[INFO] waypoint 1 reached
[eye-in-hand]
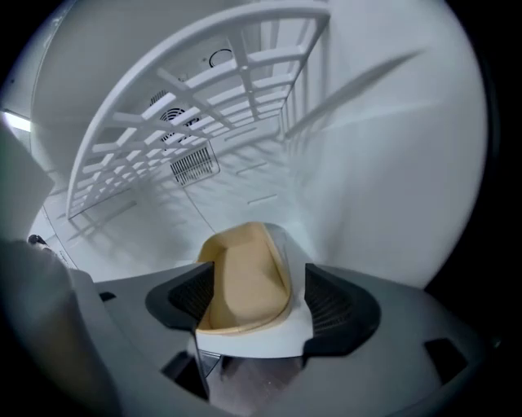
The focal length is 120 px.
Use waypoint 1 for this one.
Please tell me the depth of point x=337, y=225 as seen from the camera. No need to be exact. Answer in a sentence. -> From where the picture was taken, point x=337, y=225 is about 83 millimeters away.
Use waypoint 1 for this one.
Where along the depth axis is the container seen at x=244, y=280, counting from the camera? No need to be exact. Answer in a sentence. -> Along the camera's viewing axis, the container seen at x=244, y=280 is 167 millimeters out.
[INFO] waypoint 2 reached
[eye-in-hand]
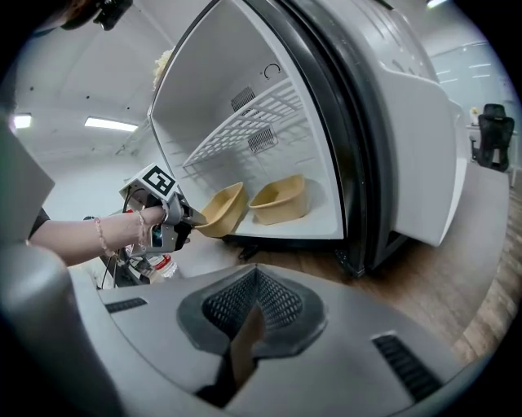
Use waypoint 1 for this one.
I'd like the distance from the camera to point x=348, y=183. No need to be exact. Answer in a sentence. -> The z-distance from the camera to point x=348, y=183 is 59 millimeters.
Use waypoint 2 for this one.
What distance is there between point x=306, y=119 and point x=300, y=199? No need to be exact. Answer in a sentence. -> A straight line from point x=306, y=119 to point x=300, y=199 would be 220 millimeters long.
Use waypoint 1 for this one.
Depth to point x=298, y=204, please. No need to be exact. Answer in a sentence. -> The image puts point x=298, y=204 at a depth of 206 millimeters.
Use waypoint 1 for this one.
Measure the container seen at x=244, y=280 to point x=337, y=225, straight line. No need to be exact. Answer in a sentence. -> The segment joining the container seen at x=244, y=280 and point x=337, y=225 has a length of 154 millimeters.
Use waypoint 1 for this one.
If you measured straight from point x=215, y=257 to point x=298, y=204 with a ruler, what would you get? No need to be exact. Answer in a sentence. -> A string stretched from point x=215, y=257 to point x=298, y=204 would measure 178 millimeters.
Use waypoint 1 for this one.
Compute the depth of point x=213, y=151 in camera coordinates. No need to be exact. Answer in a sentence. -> Relative to the camera, point x=213, y=151 sits at a depth of 202 millimeters.
